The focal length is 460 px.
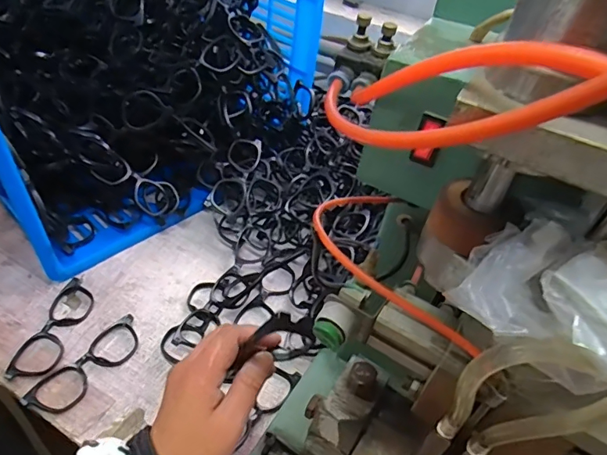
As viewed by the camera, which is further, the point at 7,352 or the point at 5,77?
the point at 5,77

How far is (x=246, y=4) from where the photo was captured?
2.344 ft

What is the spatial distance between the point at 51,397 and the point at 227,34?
1.669 feet

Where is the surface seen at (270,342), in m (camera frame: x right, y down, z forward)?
(-0.025, 0.084, 0.338)

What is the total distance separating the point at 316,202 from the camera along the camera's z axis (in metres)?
0.673

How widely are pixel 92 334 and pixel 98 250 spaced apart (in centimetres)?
13.0

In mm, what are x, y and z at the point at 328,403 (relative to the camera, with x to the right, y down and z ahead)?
(16, 119, 314)

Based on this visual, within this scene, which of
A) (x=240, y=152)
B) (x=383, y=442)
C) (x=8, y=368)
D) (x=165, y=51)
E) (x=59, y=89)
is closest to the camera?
(x=383, y=442)

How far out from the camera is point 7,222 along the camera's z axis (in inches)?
25.25

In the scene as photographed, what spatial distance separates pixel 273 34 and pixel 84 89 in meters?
0.324

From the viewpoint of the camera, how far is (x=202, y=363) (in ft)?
1.010

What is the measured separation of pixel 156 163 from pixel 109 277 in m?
0.183

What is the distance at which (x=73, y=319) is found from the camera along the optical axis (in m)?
0.542

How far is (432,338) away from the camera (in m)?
0.253

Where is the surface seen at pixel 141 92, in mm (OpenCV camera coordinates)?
(-208, -174, 579)

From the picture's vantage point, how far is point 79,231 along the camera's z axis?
2.094 feet

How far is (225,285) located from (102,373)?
0.180 m

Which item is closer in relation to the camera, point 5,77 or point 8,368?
point 8,368

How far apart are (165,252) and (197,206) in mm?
96

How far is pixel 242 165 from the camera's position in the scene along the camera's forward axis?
2.271ft

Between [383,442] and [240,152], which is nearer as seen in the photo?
[383,442]

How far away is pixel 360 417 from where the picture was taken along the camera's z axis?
311 millimetres

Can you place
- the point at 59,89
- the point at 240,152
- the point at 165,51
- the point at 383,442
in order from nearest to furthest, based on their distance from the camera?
the point at 383,442, the point at 59,89, the point at 165,51, the point at 240,152
